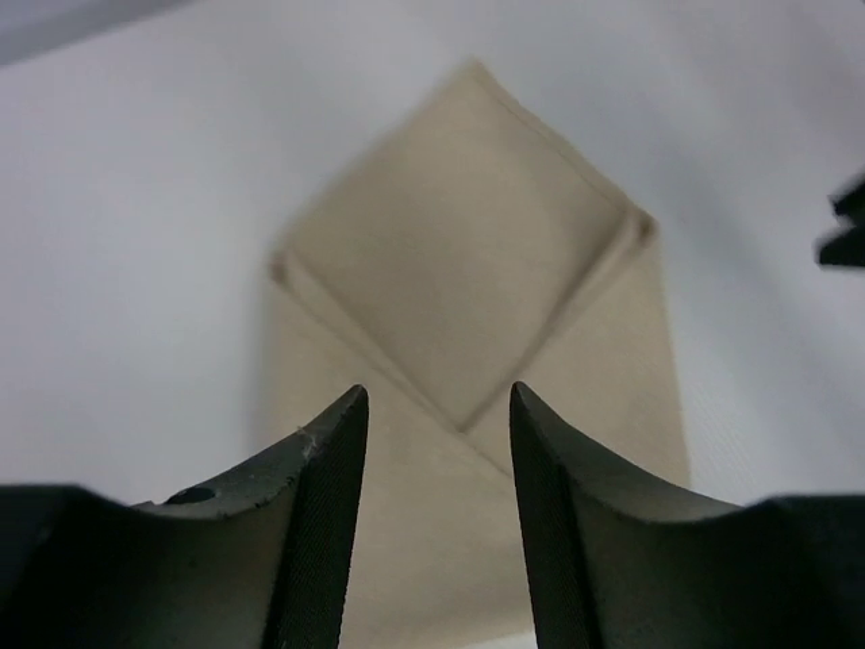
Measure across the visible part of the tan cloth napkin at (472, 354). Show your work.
True size: about 24.5 cm
Opposite edges: (269, 381), (667, 329)
Apparent size = sqrt((667 - 269)^2 + (381 - 329)^2) = 401 px
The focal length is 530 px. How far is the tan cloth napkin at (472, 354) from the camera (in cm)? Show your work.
Depth = focal length * true size / apparent size = 530 * 24.5 / 401 = 32.4 cm
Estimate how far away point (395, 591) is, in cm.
27.3
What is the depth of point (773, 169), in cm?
38.7
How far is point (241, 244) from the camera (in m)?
0.30
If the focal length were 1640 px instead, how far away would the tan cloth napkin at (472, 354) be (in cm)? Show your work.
Depth = focal length * true size / apparent size = 1640 * 24.5 / 401 = 100.2 cm
